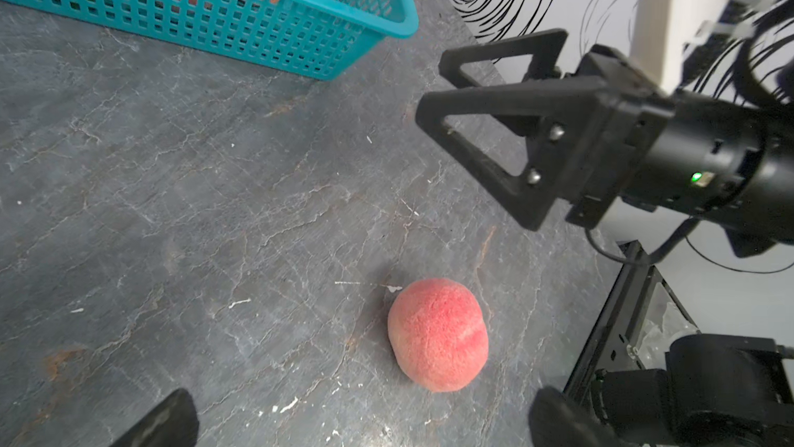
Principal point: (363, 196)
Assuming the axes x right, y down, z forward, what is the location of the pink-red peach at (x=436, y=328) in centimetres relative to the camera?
[5.3, 8.2, 24.9]

